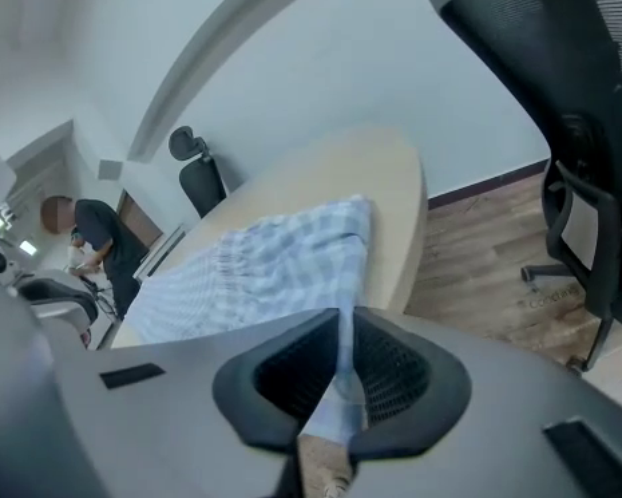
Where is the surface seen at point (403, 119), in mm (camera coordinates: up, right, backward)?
(601, 423, -758)

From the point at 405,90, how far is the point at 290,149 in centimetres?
68.0

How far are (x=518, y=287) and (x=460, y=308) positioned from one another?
251 millimetres

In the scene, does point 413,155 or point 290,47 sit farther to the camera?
point 290,47

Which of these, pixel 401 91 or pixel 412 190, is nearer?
pixel 412 190

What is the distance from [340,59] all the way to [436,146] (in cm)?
63.4

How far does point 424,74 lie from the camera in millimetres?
573

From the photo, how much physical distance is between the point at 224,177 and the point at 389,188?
4.737ft

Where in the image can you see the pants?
(272, 249)

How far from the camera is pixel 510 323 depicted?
519mm

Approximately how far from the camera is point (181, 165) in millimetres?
1411

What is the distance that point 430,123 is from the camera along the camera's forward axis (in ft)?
2.387

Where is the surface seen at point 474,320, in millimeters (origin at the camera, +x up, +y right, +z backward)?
(-304, 599, -621)

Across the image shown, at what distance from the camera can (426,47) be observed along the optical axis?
487mm

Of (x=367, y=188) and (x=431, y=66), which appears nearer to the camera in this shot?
(x=367, y=188)

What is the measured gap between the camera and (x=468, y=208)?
35.75 inches

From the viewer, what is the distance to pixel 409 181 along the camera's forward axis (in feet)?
0.577

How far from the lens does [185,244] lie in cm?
72.6
